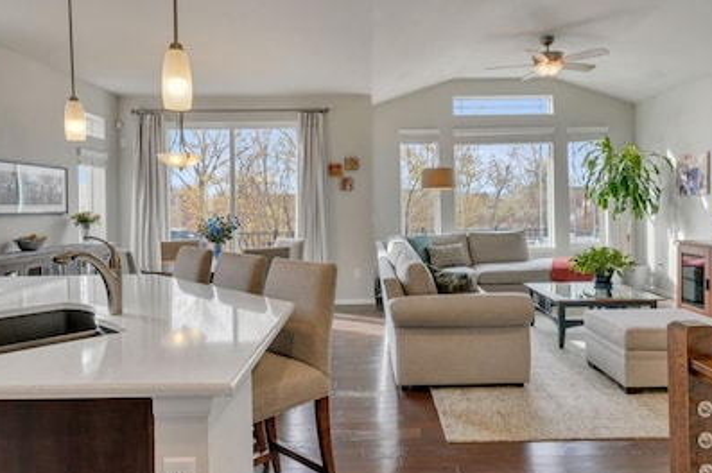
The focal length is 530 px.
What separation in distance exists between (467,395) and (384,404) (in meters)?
0.55

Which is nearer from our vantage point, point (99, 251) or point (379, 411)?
point (379, 411)

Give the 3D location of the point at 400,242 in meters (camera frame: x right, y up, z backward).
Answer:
(0.46, -0.05, -5.35)

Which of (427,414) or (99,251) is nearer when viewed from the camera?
(427,414)

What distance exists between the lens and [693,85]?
19.5 ft

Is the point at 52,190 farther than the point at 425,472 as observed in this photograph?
Yes

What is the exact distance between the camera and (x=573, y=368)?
3.95 meters

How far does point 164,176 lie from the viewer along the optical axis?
21.6ft

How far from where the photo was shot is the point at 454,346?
3.58m

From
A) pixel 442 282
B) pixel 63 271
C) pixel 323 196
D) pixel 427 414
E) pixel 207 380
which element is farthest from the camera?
pixel 323 196

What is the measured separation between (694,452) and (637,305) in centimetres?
367

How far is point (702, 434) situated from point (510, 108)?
22.4ft

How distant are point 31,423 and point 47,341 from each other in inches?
17.2

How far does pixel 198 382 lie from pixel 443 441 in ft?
6.51

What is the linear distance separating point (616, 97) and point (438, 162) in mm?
2667

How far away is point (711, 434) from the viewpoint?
3.78ft

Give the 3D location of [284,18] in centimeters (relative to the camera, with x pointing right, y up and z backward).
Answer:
(-53, 163, -393)

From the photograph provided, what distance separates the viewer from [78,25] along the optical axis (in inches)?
157

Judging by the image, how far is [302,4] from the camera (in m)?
3.67

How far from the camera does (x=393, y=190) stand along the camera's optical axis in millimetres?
7400

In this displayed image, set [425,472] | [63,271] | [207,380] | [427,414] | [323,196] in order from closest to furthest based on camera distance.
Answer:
1. [207,380]
2. [425,472]
3. [427,414]
4. [63,271]
5. [323,196]

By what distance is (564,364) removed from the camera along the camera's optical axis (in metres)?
4.04

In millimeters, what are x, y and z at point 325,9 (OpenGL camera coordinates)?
(-214, 1646, -3794)
